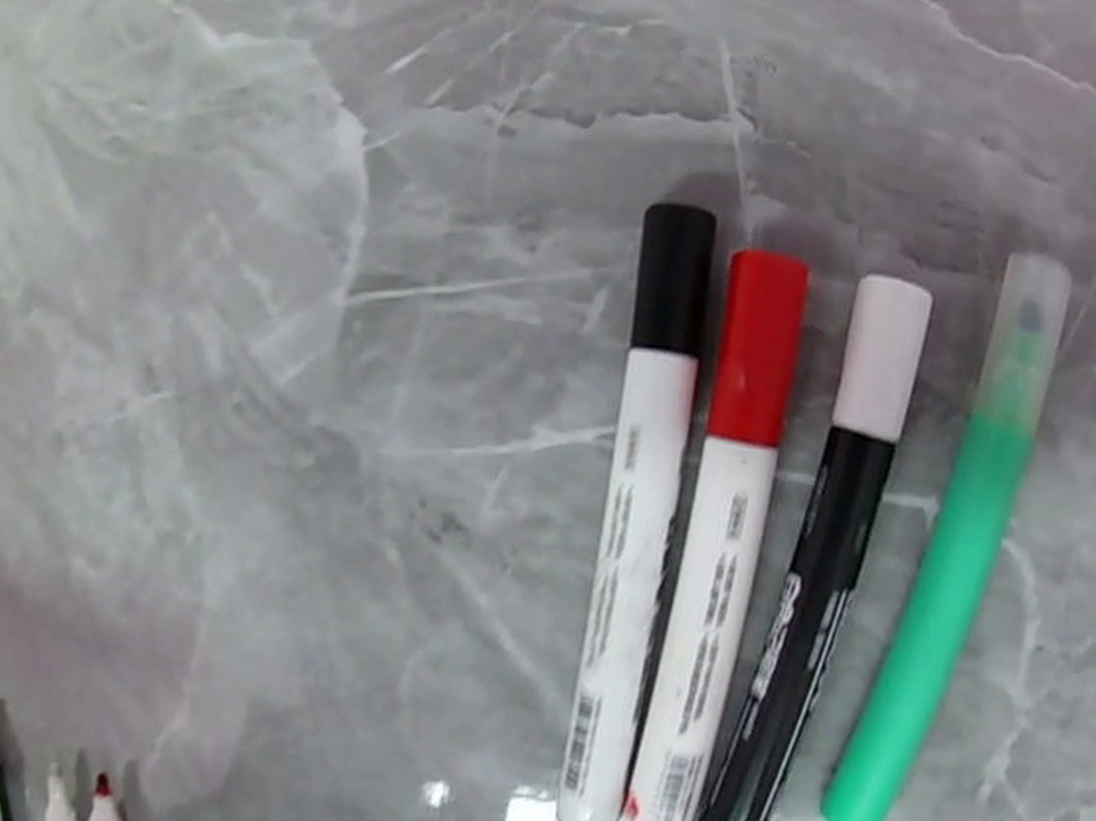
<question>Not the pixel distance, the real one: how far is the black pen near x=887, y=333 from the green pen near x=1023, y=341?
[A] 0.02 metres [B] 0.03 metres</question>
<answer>B</answer>
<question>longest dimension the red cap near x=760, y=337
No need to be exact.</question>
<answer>0.04 metres</answer>
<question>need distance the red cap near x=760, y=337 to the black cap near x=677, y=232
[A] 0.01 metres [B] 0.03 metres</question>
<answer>B</answer>
